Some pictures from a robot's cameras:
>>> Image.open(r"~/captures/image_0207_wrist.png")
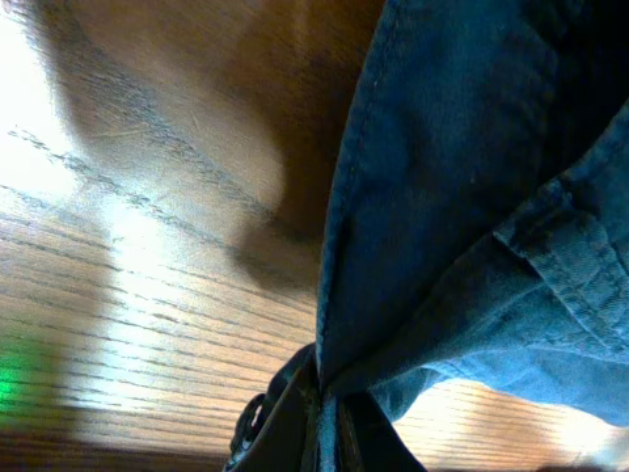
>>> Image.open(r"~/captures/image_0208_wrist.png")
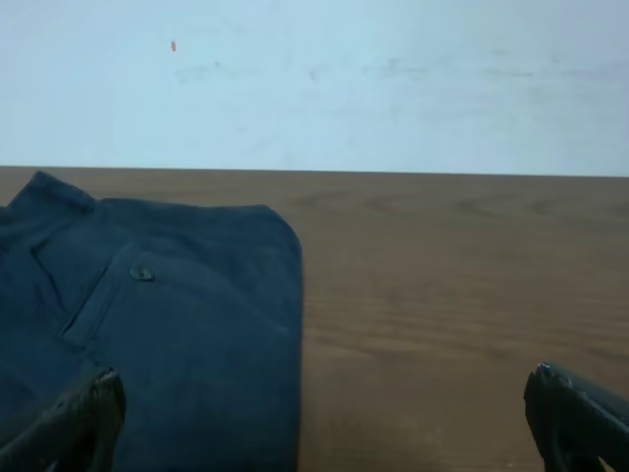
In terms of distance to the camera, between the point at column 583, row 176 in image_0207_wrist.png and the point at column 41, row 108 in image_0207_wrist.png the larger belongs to the point at column 583, row 176 in image_0207_wrist.png.
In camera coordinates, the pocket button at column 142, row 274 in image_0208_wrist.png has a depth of 11.0 inches.
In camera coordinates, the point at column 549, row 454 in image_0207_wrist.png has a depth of 14.2 inches.
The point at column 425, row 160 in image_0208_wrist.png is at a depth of 23.7 inches.
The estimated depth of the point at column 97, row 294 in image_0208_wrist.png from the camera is 10.0 inches.
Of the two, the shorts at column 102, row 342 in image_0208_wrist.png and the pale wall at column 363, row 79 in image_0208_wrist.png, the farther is the pale wall.
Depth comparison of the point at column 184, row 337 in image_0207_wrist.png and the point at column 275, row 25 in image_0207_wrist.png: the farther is the point at column 184, row 337 in image_0207_wrist.png.
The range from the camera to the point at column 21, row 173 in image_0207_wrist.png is 3.8 inches.
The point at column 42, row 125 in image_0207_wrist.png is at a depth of 3.6 inches.
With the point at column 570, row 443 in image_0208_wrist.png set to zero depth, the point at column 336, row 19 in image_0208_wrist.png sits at 17.2 inches.
